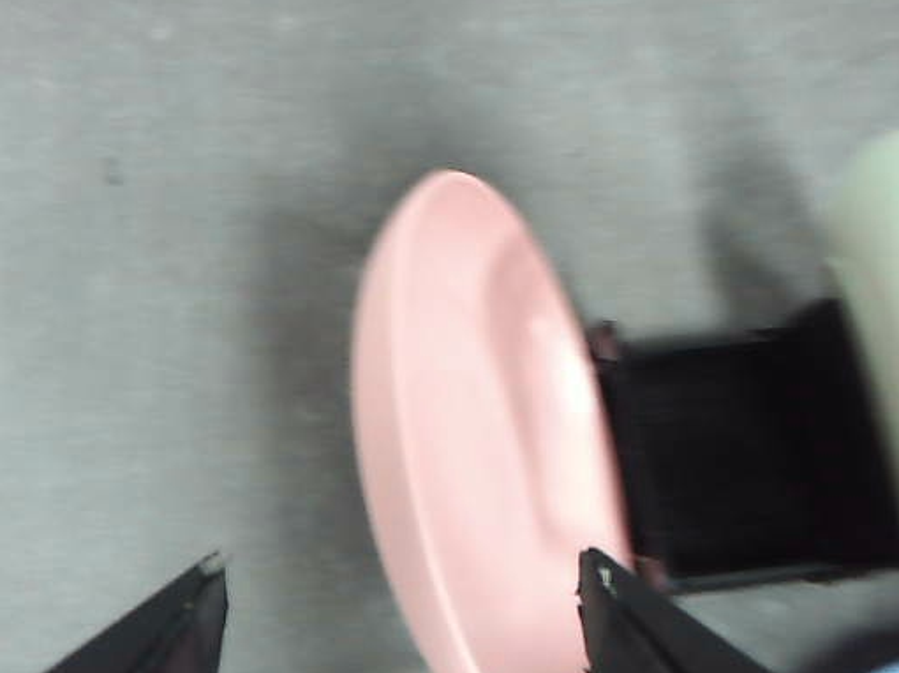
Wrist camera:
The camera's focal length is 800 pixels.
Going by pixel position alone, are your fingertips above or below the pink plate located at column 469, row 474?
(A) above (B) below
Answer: B
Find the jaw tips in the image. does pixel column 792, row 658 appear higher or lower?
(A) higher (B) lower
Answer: B
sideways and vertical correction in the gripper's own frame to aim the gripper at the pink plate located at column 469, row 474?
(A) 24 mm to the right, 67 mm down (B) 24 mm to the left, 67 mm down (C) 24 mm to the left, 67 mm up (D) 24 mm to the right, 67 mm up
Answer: A
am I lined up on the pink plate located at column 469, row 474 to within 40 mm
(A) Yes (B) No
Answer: B
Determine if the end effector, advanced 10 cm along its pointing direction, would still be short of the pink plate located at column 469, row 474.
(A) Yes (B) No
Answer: A
